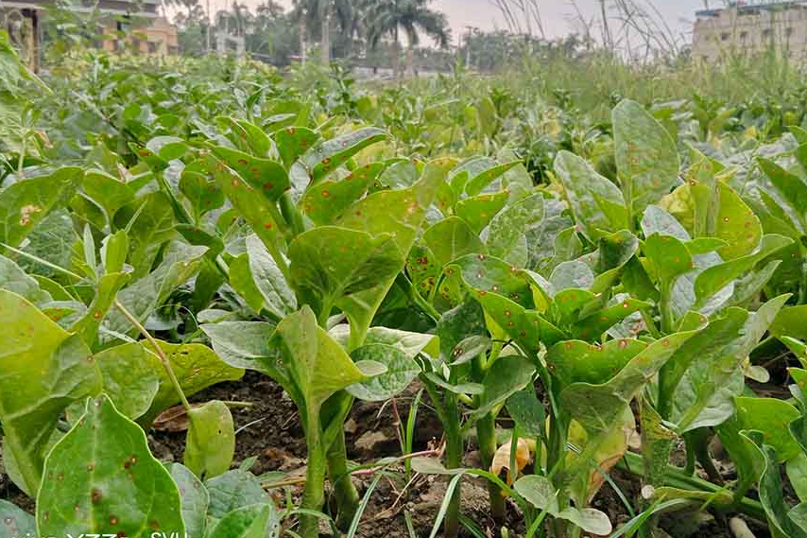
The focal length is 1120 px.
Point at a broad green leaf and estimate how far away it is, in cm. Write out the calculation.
Pixel: (619, 387)
Edge pixels: (576, 420), (694, 332)
Span in pixels = sqrt((694 - 576)^2 + (420 - 332)^2) = 147 px
Physical span: about 13.9 cm
Distance from the camera = focal length * physical span / span in pixels = 1120 * 13.9 / 147 = 105.9 cm
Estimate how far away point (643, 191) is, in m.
1.436
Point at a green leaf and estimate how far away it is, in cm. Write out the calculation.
Pixel: (643, 155)
Edge pixels: (630, 100), (653, 202)
Span in pixels = sqrt((653 - 630)^2 + (202 - 100)^2) = 105 px
Physical span: about 13.3 cm
Distance from the camera = focal length * physical span / span in pixels = 1120 * 13.3 / 105 = 141.9 cm
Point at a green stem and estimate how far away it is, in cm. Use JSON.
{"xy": [454, 460], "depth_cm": 124.9}
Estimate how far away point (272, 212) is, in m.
1.103
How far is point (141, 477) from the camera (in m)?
0.905
